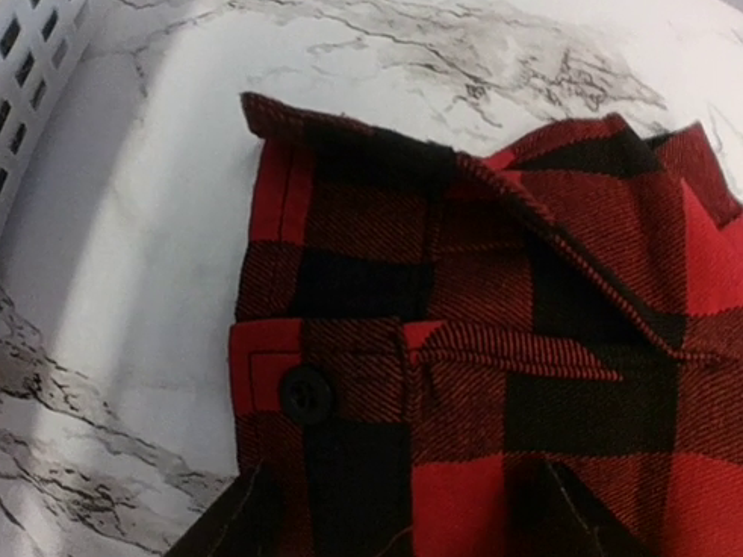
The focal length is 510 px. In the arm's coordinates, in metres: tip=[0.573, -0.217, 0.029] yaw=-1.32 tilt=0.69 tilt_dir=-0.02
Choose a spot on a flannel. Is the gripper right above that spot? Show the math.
Flannel: pixel (559, 298)
Where the gripper would land: (406, 492)
Gap right in the picture ~ 0.030 m
Gap up in the picture ~ 0.038 m
Picture right, in the arm's axes = (cos(yaw), sin(yaw)) = (cos(-1.32), sin(-1.32)) = (0.248, -0.969)
Picture up, in the arm's axes = (-sin(yaw), cos(yaw)) = (0.969, 0.248)
Move = gap right * picture right + gap up * picture up = 0.030 * (0.248, -0.969) + 0.038 * (0.969, 0.248) = (0.044, -0.020) m
Goal = tip + move = (0.573, -0.217) + (0.044, -0.020) = (0.617, -0.237) m
Length of the move = sqrt(0.044**2 + (-0.020)**2) = 0.048 m
Lined up (within 0.02 m)? 0.048 >= 0.02, so no
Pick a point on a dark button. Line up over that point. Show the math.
Dark button: pixel (306, 391)
Where the gripper would land: (406, 492)
Gap right in the picture ~ -0.020 m
Gap up in the picture ~ 0.020 m
Picture right, in the arm's axes = (cos(yaw), sin(yaw)) = (cos(-1.32), sin(-1.32)) = (0.248, -0.969)
Picture up, in the arm's axes = (-sin(yaw), cos(yaw)) = (0.969, 0.248)
Move = gap right * picture right + gap up * picture up = -0.020 * (0.248, -0.969) + 0.020 * (0.969, 0.248) = (0.014, 0.024) m
Goal = tip + move = (0.573, -0.217) + (0.014, 0.024) = (0.587, -0.193) m
Length of the move = sqrt(0.014**2 + 0.024**2) = 0.028 m
Lined up before the move (within 0.02 m)? 0.028 >= 0.02, so no
